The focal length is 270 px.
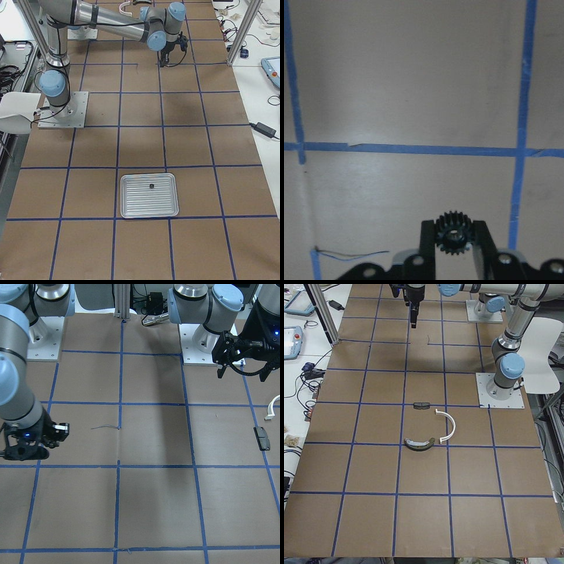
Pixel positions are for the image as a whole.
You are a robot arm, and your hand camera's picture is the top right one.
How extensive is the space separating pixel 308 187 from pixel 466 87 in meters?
0.22

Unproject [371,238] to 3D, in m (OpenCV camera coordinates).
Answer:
(-0.065, 0.122, 0.339)

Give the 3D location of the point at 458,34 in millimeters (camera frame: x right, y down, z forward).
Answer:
(34, -105, 265)

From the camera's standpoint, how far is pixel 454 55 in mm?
271

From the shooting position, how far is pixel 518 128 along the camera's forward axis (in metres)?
0.28

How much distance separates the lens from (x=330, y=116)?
0.30 m

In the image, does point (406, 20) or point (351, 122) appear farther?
point (351, 122)

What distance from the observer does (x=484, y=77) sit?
274 millimetres

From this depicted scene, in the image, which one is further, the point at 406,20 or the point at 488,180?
the point at 488,180

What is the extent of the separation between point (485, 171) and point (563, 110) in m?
0.10

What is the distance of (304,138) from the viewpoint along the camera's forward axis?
311 mm

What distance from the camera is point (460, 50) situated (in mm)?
269

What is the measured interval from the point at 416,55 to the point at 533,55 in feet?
0.39

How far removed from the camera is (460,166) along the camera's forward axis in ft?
0.99

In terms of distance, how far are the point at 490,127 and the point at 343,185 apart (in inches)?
7.20

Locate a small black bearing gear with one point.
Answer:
(452, 228)

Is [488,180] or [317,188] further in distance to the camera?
[317,188]

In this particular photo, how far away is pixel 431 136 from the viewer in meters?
0.30
